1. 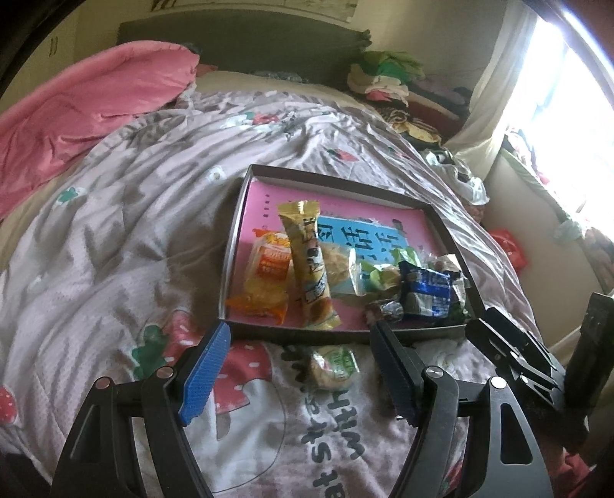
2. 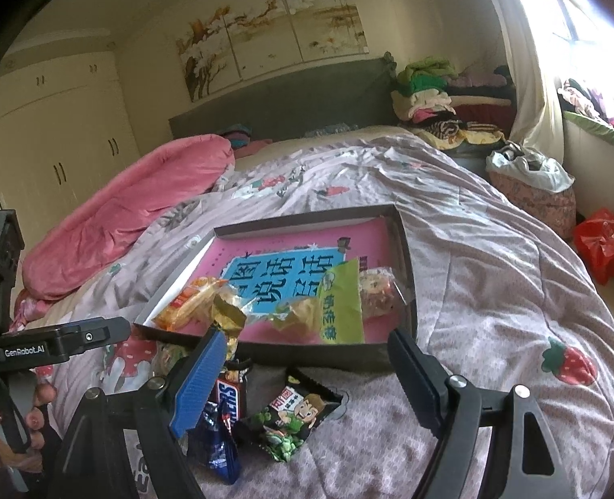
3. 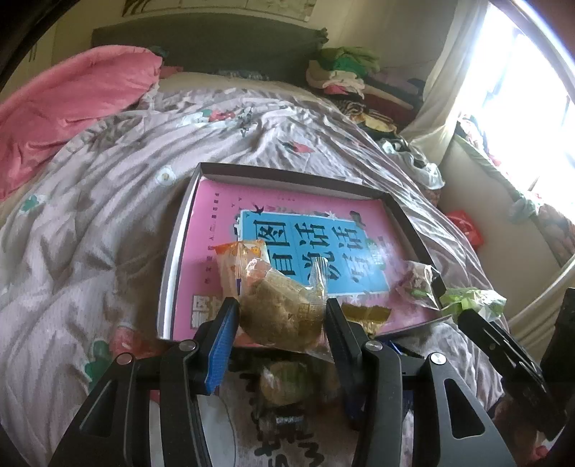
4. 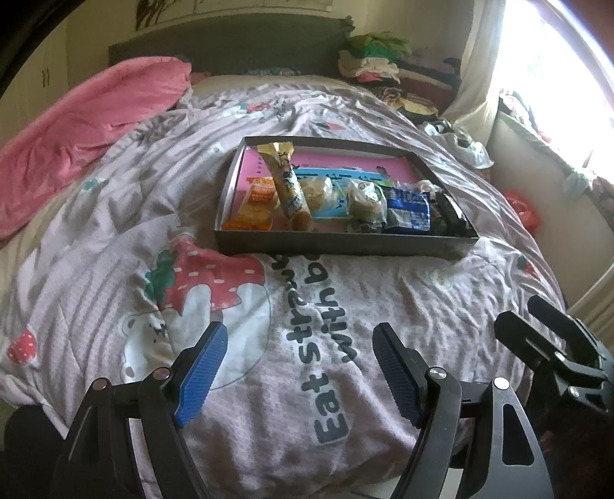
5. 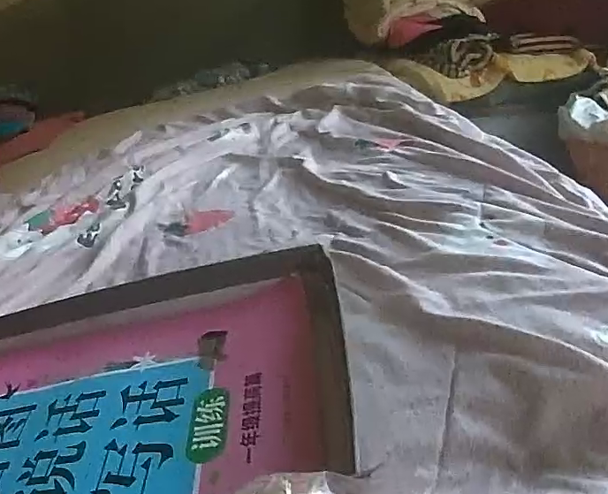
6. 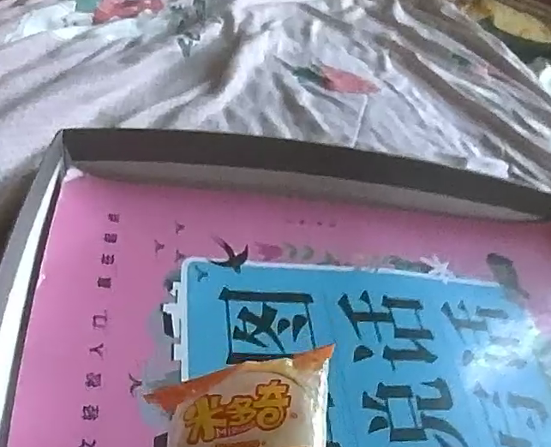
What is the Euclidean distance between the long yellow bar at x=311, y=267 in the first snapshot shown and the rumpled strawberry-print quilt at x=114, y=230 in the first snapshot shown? 218 mm
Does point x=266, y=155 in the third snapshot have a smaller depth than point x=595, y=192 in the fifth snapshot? yep
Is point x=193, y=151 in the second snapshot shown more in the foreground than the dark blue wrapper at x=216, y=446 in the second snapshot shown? nope
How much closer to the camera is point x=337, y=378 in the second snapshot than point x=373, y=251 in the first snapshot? 110 mm
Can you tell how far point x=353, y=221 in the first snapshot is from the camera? 312 mm
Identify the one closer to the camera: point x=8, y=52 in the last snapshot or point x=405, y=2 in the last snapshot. point x=8, y=52 in the last snapshot
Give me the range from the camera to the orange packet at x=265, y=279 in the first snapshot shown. 194 mm
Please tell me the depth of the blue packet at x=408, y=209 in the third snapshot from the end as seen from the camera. 237 mm
